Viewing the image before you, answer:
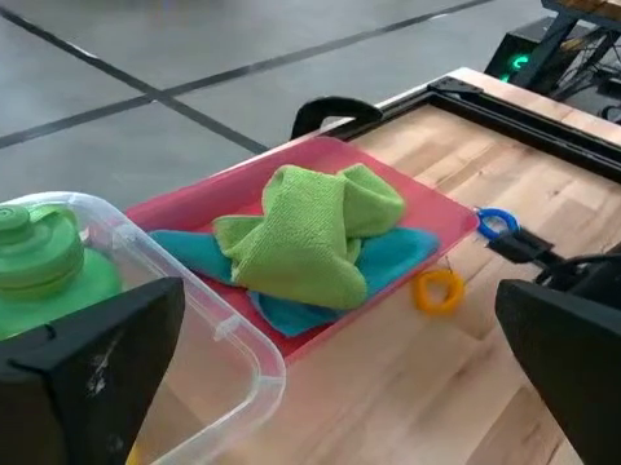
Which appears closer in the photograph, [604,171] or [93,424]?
[93,424]

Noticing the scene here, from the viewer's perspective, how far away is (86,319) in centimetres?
7.7

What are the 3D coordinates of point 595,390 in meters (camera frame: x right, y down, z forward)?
(0.052, 0.029, 0.077)

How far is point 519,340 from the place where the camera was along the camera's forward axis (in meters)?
0.099

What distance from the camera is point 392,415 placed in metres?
0.330

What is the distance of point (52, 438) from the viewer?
0.060m

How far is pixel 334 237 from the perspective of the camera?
0.295m

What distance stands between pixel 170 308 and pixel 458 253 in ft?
1.347

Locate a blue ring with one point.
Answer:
(497, 222)

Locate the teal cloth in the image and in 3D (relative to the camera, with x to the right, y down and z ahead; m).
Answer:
(403, 252), at (0.087, 0.019, 0.401)

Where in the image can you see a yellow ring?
(437, 291)

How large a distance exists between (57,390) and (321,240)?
23.3 centimetres

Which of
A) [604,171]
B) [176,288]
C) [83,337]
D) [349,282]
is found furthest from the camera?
[604,171]

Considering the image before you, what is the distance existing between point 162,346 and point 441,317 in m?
0.348

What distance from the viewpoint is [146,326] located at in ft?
0.280

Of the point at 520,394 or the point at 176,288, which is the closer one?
the point at 176,288

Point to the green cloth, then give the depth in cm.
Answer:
(313, 226), 29.0 cm

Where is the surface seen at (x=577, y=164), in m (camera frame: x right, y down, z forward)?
(0.380, -0.097, 0.606)

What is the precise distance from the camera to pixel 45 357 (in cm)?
6.2

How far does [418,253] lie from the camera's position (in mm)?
403

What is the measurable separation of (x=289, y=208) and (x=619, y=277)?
0.751 ft
